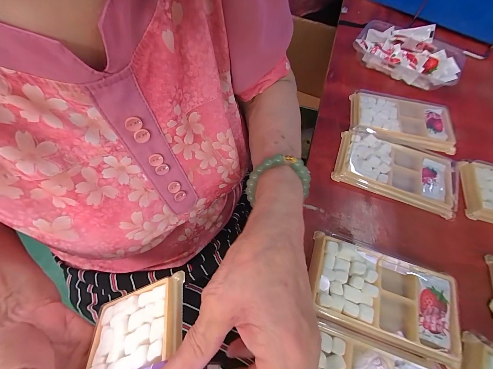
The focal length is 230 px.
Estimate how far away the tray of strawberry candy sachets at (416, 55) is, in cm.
37.6
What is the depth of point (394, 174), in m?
0.27
